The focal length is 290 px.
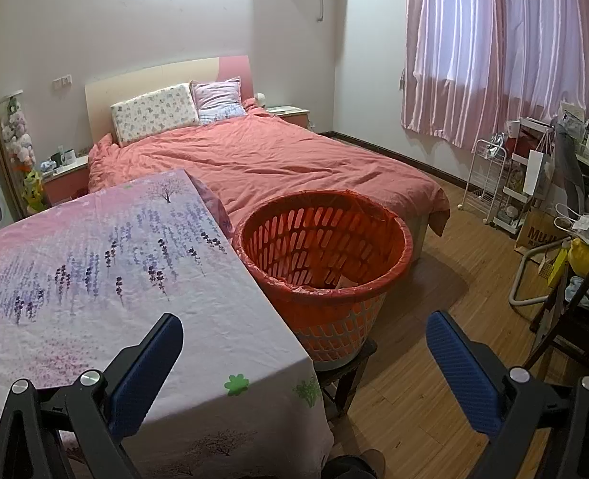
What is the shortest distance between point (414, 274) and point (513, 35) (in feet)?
6.43

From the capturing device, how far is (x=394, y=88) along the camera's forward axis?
8.186 feet

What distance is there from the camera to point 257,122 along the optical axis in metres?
2.11

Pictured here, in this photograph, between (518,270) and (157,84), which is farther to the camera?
(157,84)

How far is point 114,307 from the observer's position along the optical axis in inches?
11.89

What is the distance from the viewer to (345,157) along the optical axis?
1.45 meters

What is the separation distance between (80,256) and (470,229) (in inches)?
80.19

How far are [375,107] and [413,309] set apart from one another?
2.32 metres

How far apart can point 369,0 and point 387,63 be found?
2.531 ft

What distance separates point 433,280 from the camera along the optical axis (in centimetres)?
135.2

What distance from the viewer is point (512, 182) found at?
1602 millimetres

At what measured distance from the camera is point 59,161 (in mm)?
1682

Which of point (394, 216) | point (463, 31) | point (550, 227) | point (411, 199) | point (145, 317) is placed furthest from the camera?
point (463, 31)

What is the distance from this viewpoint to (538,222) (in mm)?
1345

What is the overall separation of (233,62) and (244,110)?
476 mm

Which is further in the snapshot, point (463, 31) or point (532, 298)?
point (463, 31)

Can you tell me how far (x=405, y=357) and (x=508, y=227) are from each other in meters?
1.35

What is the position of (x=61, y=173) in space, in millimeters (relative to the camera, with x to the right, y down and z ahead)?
(-1695, -461, 1598)

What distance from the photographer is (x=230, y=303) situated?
31.7 cm

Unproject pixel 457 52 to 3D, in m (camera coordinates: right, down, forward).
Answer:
(1.304, -1.512, 1.752)

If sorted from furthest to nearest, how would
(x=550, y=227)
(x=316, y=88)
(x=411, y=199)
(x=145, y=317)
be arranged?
(x=316, y=88)
(x=550, y=227)
(x=411, y=199)
(x=145, y=317)

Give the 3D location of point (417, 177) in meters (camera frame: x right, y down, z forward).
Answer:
(0.563, -0.282, 1.246)

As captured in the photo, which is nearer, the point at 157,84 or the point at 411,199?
the point at 411,199
